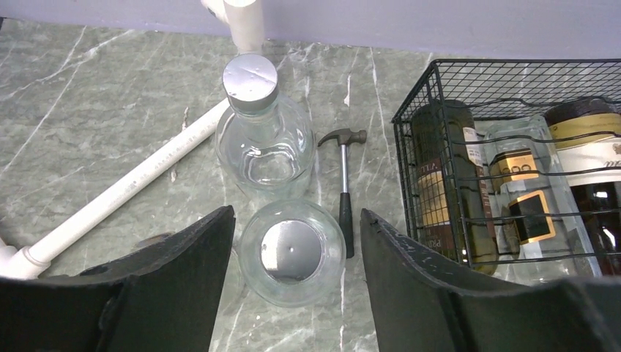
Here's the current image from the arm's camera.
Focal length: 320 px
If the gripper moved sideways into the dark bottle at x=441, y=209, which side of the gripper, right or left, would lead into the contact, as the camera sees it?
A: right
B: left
A
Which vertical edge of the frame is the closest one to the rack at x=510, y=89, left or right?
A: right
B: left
A
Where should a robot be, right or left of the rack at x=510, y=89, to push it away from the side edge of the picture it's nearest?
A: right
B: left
A
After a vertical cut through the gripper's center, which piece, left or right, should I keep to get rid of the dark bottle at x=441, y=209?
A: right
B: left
B
